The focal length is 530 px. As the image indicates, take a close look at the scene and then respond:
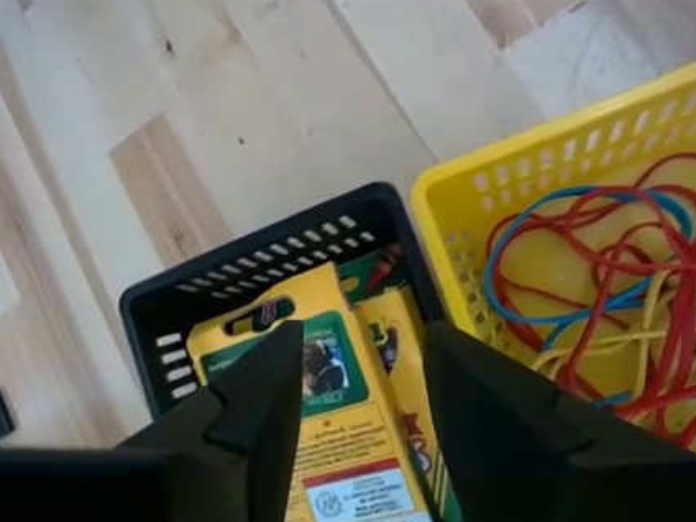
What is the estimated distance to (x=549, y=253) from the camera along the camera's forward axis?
8.01 inches

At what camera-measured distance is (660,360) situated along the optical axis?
18.0cm

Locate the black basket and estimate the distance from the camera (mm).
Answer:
[233,273], 197 mm

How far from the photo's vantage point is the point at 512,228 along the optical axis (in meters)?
0.196

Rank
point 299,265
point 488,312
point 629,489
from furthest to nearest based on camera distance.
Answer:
point 299,265, point 488,312, point 629,489

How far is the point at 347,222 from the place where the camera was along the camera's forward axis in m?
0.184

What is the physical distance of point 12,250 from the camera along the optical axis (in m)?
0.274

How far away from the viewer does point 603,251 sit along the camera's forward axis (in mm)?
197

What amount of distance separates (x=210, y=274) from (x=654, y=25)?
0.184 metres

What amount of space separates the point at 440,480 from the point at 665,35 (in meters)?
0.177

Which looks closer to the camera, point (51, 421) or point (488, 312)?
point (488, 312)

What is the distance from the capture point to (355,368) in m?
0.187

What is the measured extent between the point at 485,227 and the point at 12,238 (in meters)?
0.243

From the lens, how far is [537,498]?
64 mm

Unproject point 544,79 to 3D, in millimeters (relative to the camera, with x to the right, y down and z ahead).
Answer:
(74, -69, 206)

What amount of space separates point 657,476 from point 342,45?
214 mm

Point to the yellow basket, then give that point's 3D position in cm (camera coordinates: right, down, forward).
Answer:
(576, 150), at (7.1, -3.5, 17.1)

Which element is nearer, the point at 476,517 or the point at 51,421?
the point at 476,517

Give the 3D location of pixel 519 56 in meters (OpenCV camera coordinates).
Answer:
(0.066, -0.079, 0.208)
